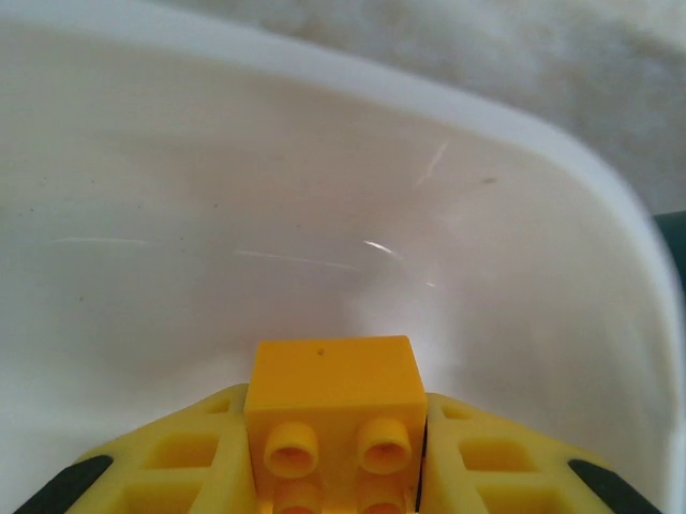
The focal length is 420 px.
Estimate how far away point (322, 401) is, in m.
0.071
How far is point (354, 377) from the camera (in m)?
0.077
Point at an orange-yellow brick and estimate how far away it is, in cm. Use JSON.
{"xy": [334, 411], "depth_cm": 7.1}
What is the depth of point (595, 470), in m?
0.060
